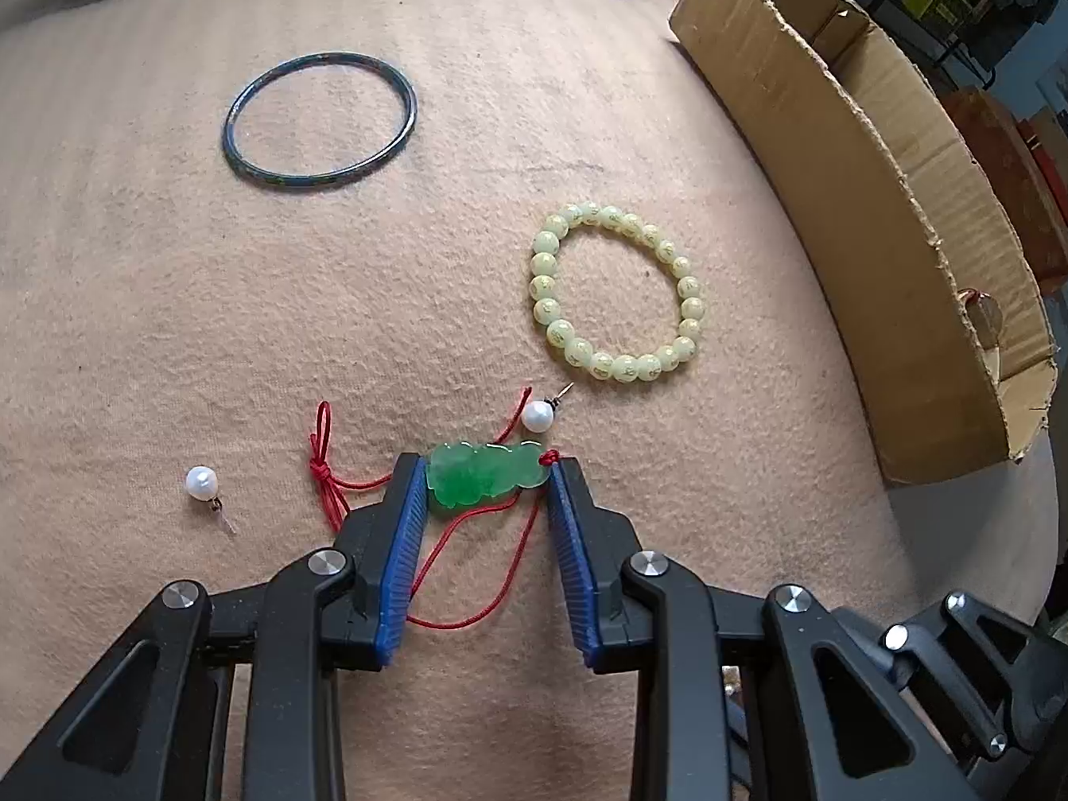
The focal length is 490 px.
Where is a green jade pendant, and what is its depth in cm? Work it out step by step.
Position in the image: (466, 474)
Endpoints: (484, 444), (490, 498)
Apparent size = sqrt((490 - 484)^2 + (498 - 444)^2) = 54 px
Physical size ≈ 1.4 cm
Depth = focal length * physical size / apparent size = 490 * 1.4 / 54 = 12.7 cm
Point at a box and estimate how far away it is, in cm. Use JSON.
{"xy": [877, 187], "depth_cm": 12.2}
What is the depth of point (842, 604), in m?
0.127
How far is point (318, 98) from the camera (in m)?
0.159
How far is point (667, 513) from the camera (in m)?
0.129
